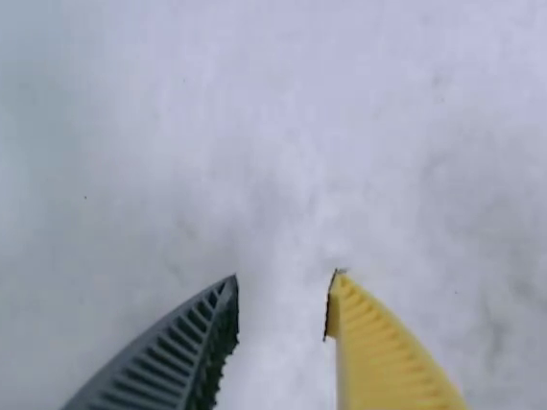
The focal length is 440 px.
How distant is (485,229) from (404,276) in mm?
34

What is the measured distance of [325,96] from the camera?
6.74 inches

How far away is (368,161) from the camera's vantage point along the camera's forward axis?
6.63 inches

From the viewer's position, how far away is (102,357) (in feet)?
0.529

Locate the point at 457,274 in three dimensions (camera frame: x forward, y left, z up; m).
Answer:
(0.164, -0.067, -0.025)

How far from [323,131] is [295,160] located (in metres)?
0.016

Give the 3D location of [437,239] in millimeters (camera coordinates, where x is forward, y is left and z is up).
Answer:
(165, -61, -13)

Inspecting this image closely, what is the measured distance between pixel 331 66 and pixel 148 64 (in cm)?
7.3

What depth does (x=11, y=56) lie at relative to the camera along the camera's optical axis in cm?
17.7

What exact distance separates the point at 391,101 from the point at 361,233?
0.172ft

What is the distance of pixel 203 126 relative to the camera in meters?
0.170

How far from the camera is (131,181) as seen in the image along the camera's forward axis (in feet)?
0.553

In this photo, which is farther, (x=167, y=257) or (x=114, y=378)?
(x=167, y=257)

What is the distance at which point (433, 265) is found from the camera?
16.4 centimetres

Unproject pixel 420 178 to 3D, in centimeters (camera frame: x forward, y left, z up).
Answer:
(16.8, -5.5, 1.0)

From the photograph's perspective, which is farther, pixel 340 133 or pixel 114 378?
pixel 340 133

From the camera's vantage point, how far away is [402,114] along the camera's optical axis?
0.558 feet

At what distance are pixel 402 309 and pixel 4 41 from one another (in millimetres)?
192

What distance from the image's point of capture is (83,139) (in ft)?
0.562

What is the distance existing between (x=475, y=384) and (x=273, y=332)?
0.074 metres
